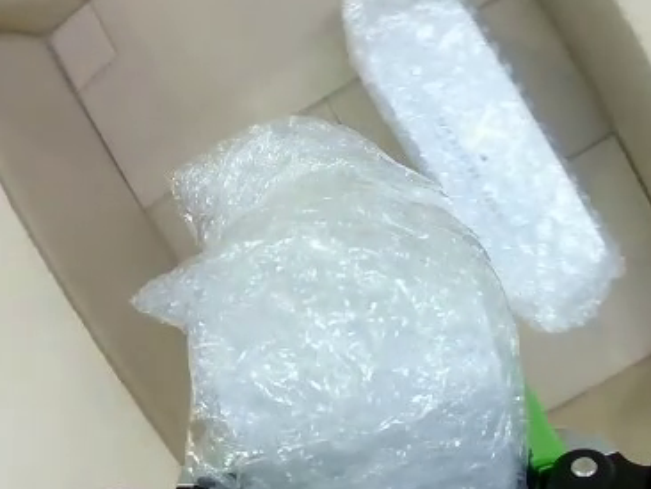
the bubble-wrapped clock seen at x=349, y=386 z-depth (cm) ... 10.1
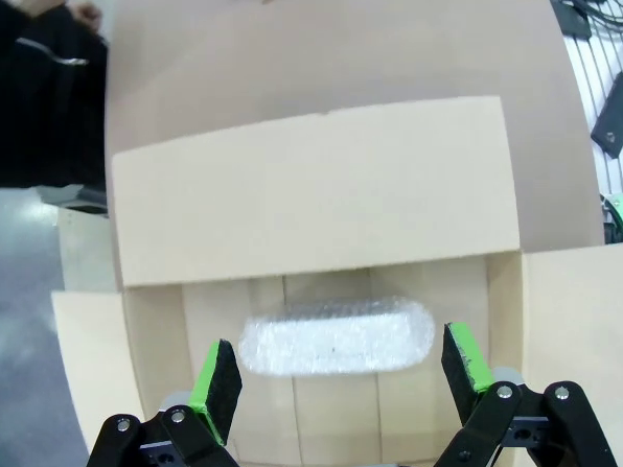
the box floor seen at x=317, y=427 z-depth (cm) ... 39.6
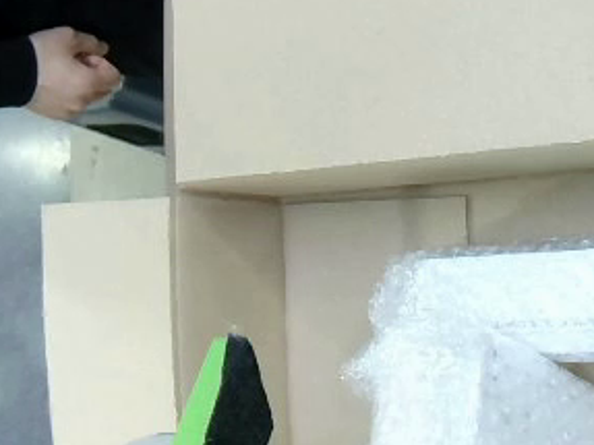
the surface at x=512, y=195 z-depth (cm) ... 40.6
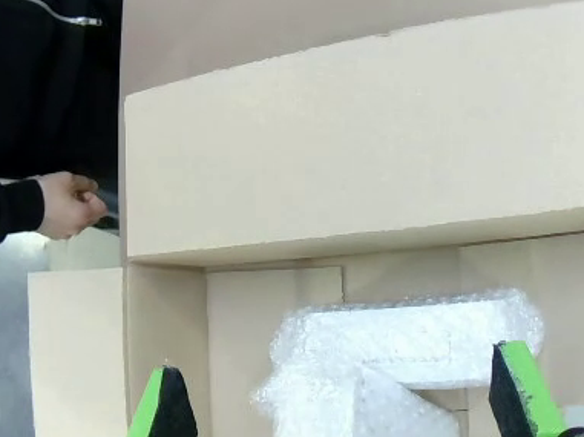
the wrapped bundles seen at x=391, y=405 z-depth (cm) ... 30.2
